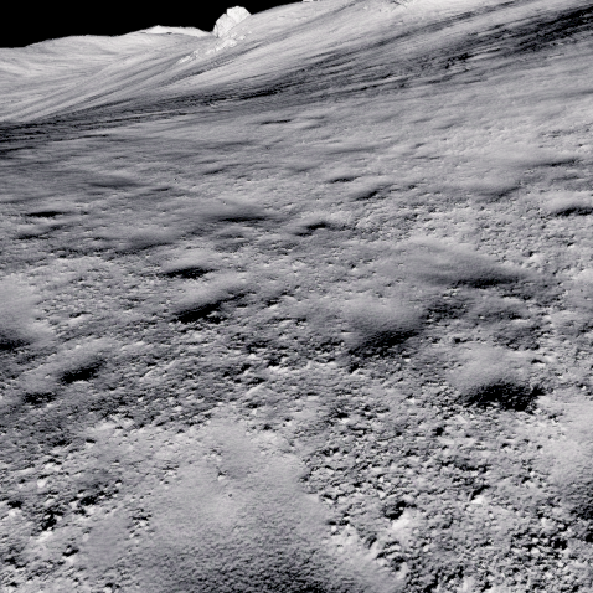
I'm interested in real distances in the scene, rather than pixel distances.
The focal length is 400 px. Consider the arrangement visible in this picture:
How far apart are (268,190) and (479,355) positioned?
5.64 metres

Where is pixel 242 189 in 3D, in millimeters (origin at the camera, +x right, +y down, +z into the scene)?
(-1121, -2257, 8361)

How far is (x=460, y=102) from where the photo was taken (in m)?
11.2

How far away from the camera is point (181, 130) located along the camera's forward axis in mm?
14426

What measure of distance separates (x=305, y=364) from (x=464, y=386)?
1460mm

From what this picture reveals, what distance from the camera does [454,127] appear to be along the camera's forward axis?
957cm

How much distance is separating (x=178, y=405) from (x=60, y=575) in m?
1.36

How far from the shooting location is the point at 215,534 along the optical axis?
265cm

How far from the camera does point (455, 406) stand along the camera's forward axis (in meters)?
3.34

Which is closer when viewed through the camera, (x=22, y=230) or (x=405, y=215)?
(x=405, y=215)

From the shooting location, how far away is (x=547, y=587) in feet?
7.54

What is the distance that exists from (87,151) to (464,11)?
3447 cm

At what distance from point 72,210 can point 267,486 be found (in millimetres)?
7185

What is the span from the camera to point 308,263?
5578mm

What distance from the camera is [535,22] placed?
19.8m

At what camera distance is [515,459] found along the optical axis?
2.93 metres

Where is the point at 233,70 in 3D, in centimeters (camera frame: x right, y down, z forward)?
(-564, -2059, 3615)

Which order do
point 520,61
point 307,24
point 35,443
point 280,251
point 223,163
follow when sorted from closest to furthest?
1. point 35,443
2. point 280,251
3. point 223,163
4. point 520,61
5. point 307,24

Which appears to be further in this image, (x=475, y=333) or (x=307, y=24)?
(x=307, y=24)

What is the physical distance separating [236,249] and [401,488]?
4.21m

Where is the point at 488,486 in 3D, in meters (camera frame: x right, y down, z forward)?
(1.36, 1.34, 2.78)

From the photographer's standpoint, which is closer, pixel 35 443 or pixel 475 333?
pixel 35 443

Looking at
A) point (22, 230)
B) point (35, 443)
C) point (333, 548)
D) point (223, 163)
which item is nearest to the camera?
point (333, 548)
